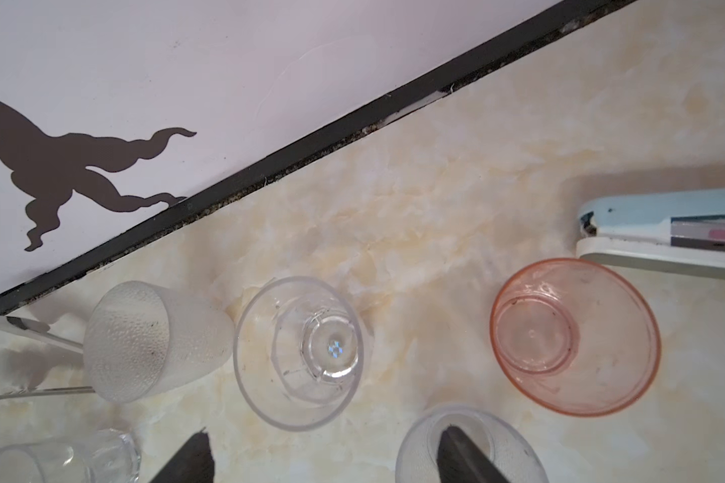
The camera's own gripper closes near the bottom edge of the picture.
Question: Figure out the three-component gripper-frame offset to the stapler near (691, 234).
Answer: Right: 22.2 cm, up: 0.8 cm, forward: 13.0 cm

